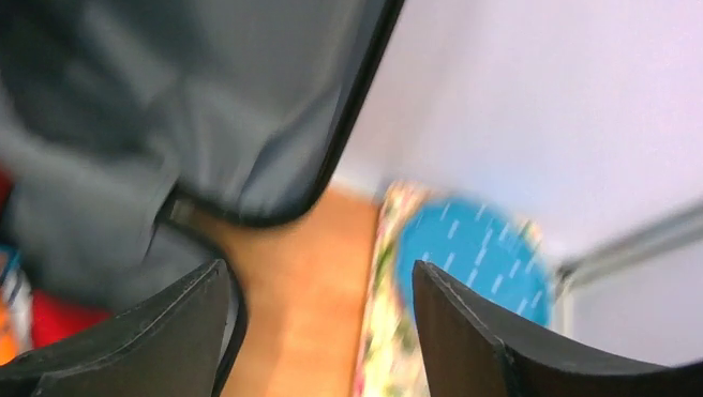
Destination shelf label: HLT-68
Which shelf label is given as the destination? The destination shelf label is HLT-68.
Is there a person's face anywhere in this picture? No, no face is visible.
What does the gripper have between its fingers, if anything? Nothing
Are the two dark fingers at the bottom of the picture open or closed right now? Open
How far does the camera sit from point (131,37)? Roughly 0.370 m from the viewpoint.
